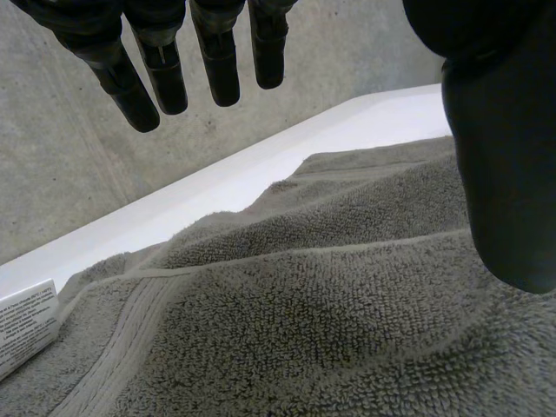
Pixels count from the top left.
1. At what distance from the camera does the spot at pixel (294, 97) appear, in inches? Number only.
31.8
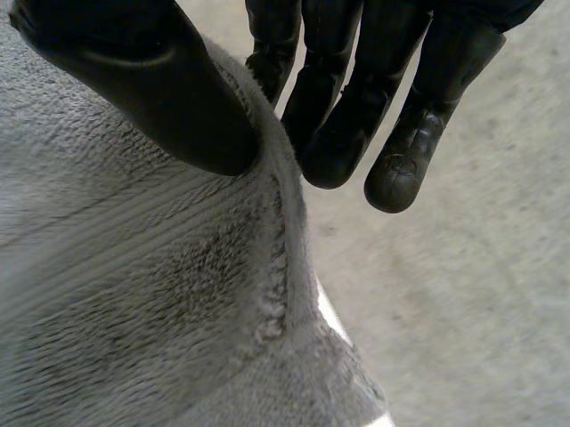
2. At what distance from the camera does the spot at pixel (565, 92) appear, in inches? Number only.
19.8
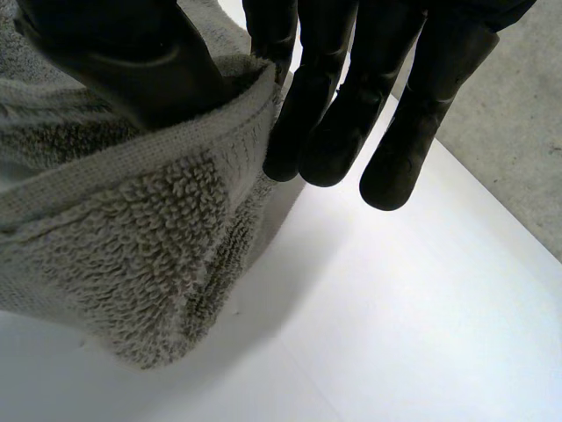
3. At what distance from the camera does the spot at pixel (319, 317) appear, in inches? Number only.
9.3
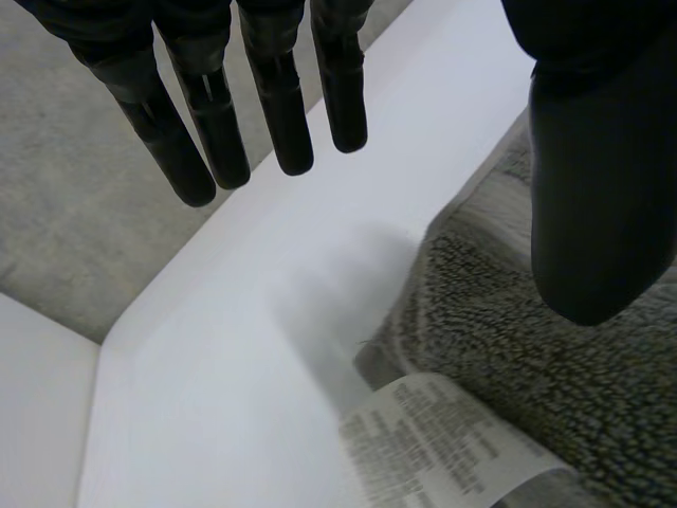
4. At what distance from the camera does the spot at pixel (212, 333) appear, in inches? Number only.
13.8
